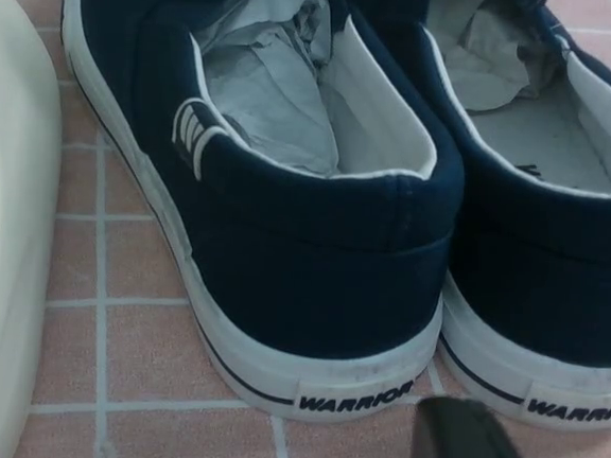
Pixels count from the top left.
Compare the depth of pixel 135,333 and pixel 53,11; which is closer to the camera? Pixel 135,333.
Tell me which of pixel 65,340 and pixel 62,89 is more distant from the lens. Pixel 62,89.
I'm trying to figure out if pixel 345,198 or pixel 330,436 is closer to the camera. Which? Pixel 345,198.
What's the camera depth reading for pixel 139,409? Roughly 0.278 metres.
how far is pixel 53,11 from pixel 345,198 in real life Roughly 0.246 metres.
